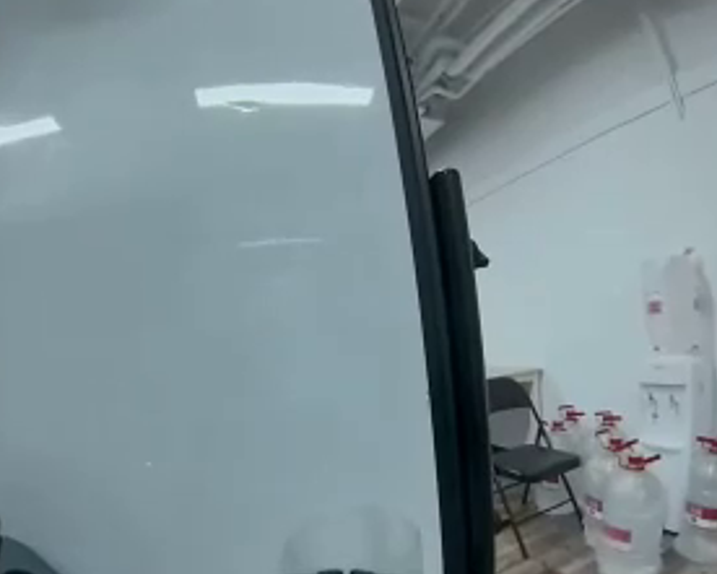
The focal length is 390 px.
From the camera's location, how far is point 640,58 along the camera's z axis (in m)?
1.931

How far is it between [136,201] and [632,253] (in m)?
2.452

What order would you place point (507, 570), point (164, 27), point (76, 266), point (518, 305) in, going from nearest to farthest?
point (76, 266) < point (164, 27) < point (507, 570) < point (518, 305)

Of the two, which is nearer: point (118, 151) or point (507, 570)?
point (118, 151)

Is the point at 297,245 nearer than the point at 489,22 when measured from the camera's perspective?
Yes

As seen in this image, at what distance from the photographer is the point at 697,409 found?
146.9 centimetres

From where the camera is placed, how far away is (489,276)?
308.0cm

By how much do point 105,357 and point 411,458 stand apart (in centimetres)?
20.5

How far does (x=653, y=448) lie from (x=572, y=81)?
227.5 cm

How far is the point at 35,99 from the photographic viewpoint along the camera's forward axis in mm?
213

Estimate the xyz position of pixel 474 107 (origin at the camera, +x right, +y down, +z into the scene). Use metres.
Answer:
(0.971, -1.548, 3.288)

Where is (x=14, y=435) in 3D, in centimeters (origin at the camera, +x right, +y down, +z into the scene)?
(-20.4, 7.7, 17.3)

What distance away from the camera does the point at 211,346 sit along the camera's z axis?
0.221 metres

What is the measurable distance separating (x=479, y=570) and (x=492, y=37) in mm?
2768

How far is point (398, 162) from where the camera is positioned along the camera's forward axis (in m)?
0.282

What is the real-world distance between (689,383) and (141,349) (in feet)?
6.987

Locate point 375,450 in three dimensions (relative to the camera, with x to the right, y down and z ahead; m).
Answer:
(0.012, 0.105, 0.239)

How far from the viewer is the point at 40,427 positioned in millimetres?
180

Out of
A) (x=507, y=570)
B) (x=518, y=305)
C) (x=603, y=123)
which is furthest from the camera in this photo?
(x=518, y=305)

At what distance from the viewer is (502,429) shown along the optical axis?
2486 mm

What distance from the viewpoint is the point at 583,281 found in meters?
2.307

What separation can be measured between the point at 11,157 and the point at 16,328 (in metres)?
0.111

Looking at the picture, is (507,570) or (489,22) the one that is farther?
(489,22)
